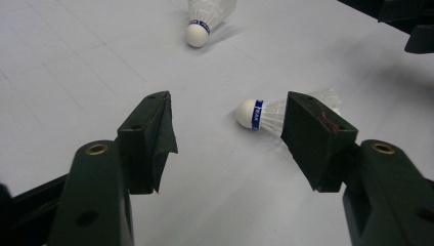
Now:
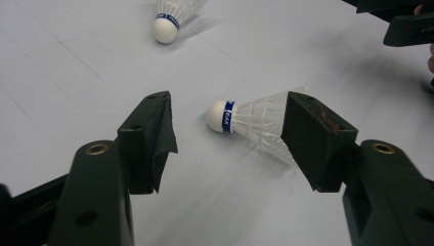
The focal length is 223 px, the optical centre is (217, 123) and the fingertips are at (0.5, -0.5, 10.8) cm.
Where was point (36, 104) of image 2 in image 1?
[86, 97]
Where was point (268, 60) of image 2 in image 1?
[291, 65]
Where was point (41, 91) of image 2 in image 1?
[90, 86]
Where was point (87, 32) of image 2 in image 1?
[127, 35]
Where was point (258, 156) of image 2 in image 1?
[282, 152]
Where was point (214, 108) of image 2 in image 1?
[244, 105]
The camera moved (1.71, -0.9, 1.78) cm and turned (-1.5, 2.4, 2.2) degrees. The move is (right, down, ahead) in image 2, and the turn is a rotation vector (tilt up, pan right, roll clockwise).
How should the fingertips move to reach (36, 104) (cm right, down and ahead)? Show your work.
In image 1: (86, 97)
Lens distortion: small
Without the rotation = (86, 97) rotated by (1.5, -2.4, -2.2) degrees = (72, 96)
Disparity in x = 72 - 36 = 36 px
Pixels from centre = 72 - 217 = -145 px
Depth = (focal length * move right - pixels from centre * move ahead) / disparity = (223 * 1.71 - (-145) * 1.78) / 36 = (381.33 - (-258.1)) / 36 = 639.43 / 36 = 17.8 cm
Right of the camera ≈ -14.6 cm
Down from the camera ≈ -1.6 cm
Offset = (right, down, depth) - fingertips = (-14.6, -1.6, 17.8) - (0.5, -0.5, 10.8) = (-15.1, -1.1, 7.0) cm
Is that point where the fingertips would close? no
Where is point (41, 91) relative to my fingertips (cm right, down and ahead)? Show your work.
In image 1: (90, 86)
Lens distortion: small
Without the rotation = (90, 86) rotated by (1.5, -2.4, -2.2) degrees = (75, 84)
Disparity in x = 75 - 41 = 34 px
Pixels from centre = 75 - 217 = -142 px
Depth = (focal length * move right - pixels from centre * move ahead) / disparity = (223 * 1.71 - (-142) * 1.78) / 34 = (381.33 - (-252.76)) / 34 = 634.09 / 34 = 18.6 cm
Right of the camera ≈ -14.9 cm
Down from the camera ≈ -2.7 cm
Offset = (right, down, depth) - fingertips = (-14.9, -2.7, 18.6) - (0.5, -0.5, 10.8) = (-15.4, -2.2, 7.8) cm
Is that point where the fingertips would close? no
